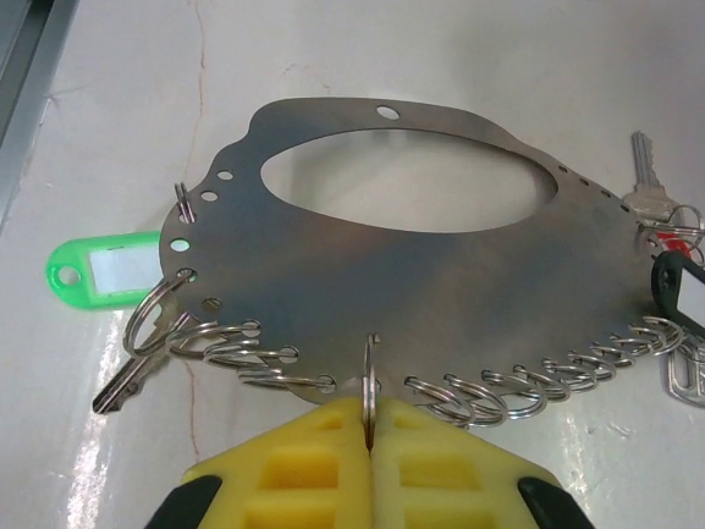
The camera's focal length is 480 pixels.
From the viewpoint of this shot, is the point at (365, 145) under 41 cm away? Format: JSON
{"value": true}
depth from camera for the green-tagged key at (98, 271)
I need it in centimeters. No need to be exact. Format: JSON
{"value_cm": 14}
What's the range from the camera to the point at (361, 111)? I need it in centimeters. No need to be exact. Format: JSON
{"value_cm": 19}
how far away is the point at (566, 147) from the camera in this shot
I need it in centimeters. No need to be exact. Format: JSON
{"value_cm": 20}
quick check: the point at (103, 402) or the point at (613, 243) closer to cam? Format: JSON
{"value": "point at (103, 402)"}
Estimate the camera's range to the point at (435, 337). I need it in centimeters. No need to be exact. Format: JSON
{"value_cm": 12}
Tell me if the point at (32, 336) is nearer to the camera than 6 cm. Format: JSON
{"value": false}
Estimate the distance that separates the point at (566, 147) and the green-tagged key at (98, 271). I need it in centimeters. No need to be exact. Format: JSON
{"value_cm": 18}
